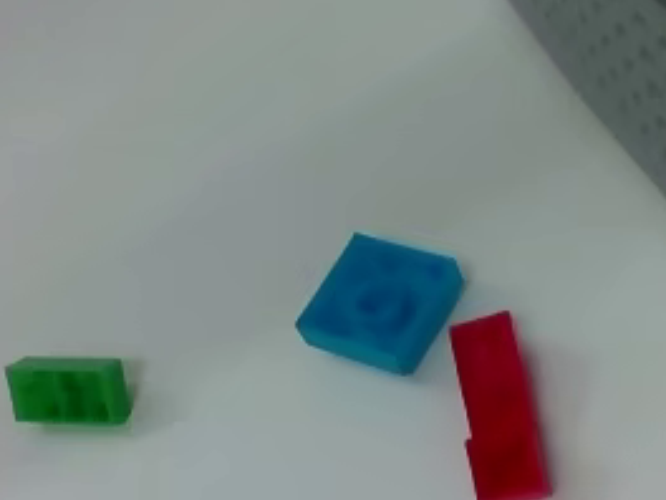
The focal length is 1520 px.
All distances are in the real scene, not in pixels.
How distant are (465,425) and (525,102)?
0.341 ft

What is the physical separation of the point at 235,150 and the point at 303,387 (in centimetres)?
9.4

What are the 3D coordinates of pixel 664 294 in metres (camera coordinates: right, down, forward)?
(0.080, 0.011, 0.368)

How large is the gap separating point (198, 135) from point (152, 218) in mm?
32

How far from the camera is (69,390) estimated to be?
0.404m

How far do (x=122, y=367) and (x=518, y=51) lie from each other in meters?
0.143

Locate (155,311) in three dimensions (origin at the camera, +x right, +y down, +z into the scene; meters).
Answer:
(-0.050, 0.017, 0.426)

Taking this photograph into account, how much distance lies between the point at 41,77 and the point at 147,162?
0.068m

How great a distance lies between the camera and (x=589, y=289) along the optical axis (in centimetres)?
37.7

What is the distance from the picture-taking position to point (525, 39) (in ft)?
1.437

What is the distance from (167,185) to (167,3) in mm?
83

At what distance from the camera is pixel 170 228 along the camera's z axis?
444mm

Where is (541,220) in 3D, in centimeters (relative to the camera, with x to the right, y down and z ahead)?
(5.4, -0.8, 39.6)

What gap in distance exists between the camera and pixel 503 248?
15.54 inches

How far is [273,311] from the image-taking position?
41.0 centimetres

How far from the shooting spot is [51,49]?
0.519 m

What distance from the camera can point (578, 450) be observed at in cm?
35.0

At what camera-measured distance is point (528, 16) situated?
16.28 inches
